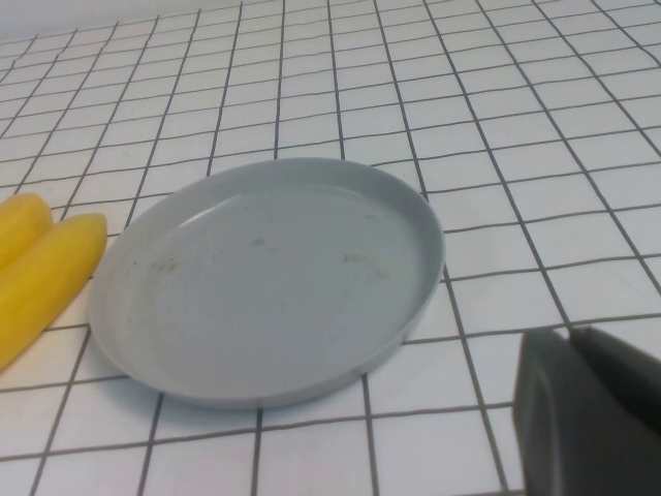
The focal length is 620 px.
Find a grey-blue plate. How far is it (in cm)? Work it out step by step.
Location: (269, 285)
Edge pixels: (88, 310), (444, 259)
Span in the image = √((444 - 88)² + (310 - 259)²) = 360 px
True span ≈ 18.9 cm
Depth = focal length · true span / span in the image = 620 · 18.9 / 360 = 32.5 cm
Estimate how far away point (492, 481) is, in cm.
24.9
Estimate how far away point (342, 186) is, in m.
0.41
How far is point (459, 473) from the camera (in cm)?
25.3
